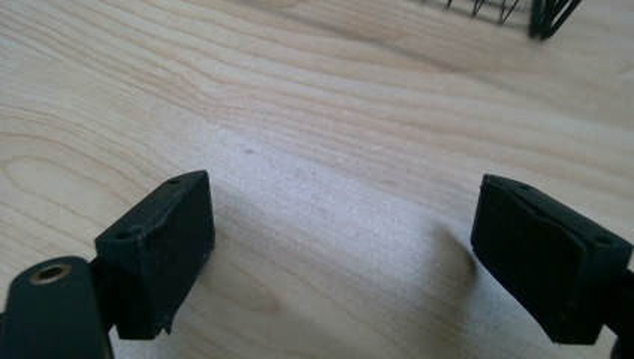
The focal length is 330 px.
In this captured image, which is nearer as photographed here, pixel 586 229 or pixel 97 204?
pixel 586 229

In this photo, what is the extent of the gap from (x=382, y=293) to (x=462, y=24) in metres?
0.134

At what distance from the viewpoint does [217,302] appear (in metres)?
0.094

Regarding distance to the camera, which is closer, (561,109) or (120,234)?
(120,234)

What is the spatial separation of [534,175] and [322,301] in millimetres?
90

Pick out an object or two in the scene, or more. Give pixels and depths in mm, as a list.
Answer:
- basket (548, 17): 147 mm

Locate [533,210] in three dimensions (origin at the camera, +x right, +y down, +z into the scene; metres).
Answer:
(0.048, 0.007, 0.072)

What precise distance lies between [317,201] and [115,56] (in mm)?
106

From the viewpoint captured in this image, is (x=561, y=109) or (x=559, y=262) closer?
(x=559, y=262)

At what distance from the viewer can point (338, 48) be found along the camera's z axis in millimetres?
144

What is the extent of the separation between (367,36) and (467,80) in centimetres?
4.8

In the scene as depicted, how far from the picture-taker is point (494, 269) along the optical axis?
0.083 metres

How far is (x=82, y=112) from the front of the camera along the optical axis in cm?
12.2

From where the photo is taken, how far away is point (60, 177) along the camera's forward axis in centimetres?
10.9

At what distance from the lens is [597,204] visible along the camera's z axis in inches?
4.53

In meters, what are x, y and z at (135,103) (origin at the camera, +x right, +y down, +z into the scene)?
(-0.070, -0.029, 0.125)

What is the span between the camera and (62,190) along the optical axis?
0.349 ft

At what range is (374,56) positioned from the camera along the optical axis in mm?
143
